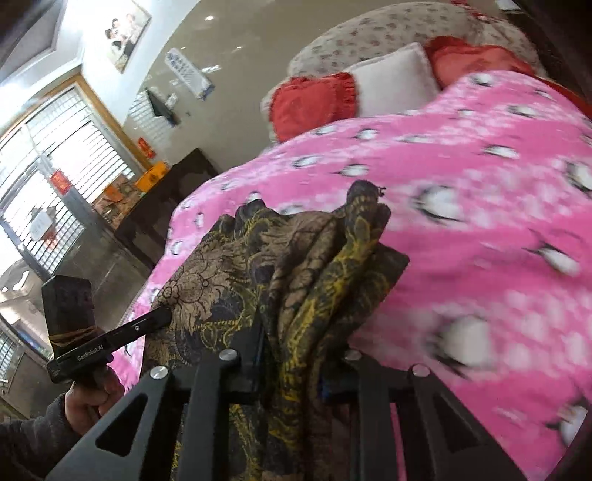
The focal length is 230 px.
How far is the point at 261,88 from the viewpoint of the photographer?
108.4 centimetres

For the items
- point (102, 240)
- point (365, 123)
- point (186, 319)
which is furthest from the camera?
point (102, 240)

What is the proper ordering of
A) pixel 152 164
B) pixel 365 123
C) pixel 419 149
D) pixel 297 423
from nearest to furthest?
pixel 297 423
pixel 419 149
pixel 365 123
pixel 152 164

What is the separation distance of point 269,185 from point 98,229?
2409 millimetres

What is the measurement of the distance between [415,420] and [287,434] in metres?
0.05

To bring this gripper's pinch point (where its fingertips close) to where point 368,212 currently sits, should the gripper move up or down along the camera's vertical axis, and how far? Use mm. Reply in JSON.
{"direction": "up", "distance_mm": 56}

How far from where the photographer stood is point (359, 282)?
10.1cm

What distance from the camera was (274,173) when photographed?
38.7cm

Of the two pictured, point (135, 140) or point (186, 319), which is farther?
point (135, 140)

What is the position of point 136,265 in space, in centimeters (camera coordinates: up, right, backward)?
(-14.0, -165.1, -210.4)

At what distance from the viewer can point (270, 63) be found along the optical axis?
931 mm

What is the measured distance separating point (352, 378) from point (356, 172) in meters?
0.24

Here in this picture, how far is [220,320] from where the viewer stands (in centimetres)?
15.8

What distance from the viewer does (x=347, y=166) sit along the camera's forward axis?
0.915 ft

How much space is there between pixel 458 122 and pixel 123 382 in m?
0.74

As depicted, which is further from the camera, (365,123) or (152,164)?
(152,164)

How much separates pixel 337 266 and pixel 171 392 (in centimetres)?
8.3

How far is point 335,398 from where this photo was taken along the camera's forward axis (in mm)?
66

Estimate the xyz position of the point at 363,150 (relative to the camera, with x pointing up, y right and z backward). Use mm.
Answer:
(152, 115, -298)

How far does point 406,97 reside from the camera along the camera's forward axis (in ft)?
1.62

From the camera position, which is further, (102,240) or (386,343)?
(102,240)

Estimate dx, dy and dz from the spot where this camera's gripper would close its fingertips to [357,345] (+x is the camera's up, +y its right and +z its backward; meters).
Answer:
(-0.033, 0.053, -0.025)

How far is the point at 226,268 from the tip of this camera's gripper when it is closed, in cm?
9.0

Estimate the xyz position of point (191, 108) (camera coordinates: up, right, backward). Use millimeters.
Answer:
(1115, -730, -1386)

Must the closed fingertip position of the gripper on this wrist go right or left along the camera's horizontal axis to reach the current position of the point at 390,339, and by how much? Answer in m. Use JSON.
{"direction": "right", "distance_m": 0.074}

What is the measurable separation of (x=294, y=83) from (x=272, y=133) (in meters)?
0.30

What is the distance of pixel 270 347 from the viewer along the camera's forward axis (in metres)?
0.09
